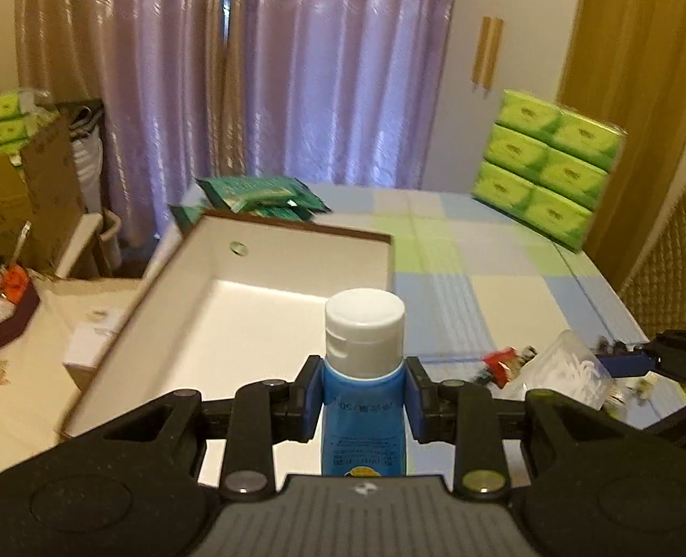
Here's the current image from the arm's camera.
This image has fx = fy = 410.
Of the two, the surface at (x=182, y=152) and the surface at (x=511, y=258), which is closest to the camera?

The surface at (x=511, y=258).

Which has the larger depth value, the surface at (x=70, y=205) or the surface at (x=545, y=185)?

The surface at (x=70, y=205).

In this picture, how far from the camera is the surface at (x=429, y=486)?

5.9 cm.

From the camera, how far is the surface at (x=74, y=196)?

118.2 cm.

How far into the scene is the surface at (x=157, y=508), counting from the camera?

5.1 cm.

